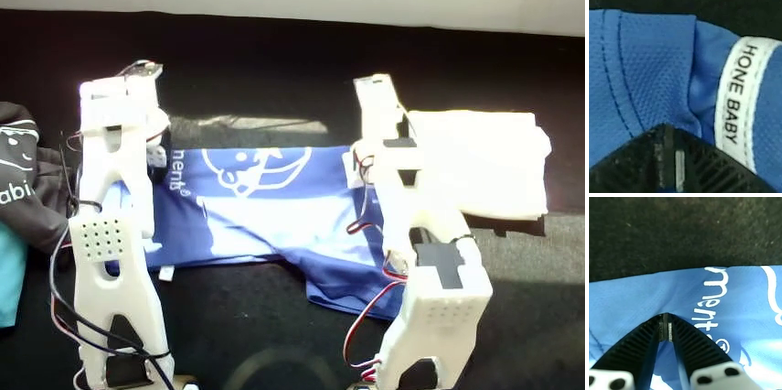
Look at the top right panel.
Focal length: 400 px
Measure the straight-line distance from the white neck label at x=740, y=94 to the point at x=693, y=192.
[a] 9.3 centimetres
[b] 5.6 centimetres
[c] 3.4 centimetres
c
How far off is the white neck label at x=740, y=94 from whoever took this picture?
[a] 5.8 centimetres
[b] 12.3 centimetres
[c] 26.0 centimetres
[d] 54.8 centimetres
b
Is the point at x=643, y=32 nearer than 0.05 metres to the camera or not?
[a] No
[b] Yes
a
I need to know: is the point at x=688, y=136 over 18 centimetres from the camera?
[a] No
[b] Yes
a
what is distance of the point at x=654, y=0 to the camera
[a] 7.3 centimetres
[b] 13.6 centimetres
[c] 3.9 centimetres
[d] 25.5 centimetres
b
